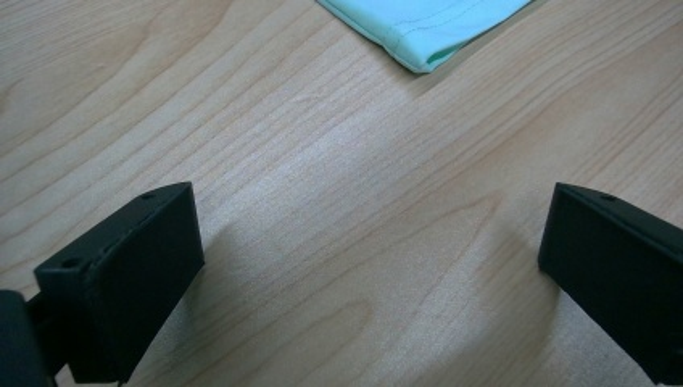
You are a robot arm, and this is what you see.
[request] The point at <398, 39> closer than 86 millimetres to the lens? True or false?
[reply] False
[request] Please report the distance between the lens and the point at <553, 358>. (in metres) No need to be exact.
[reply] Approximately 0.09 metres
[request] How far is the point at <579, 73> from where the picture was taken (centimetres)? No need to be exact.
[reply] Approximately 12 centimetres
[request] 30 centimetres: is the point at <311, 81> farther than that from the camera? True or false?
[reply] False
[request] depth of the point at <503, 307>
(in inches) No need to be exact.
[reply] Approximately 4 inches
